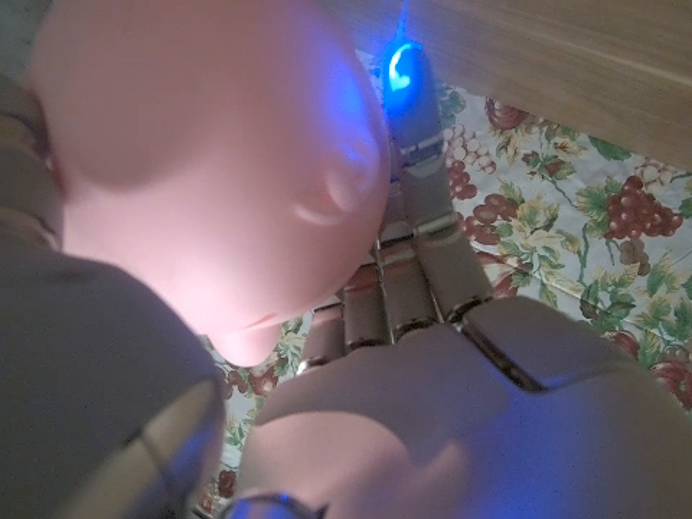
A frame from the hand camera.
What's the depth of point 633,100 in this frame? 13.2 inches, roughly.
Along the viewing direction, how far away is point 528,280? Estimated at 18.3 inches.
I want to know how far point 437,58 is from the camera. That's 17.1 inches.
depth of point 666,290 It's roughly 16.8 inches from the lens.
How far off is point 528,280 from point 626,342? Around 5.8 inches, point to point.
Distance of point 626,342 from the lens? 17.2 inches.
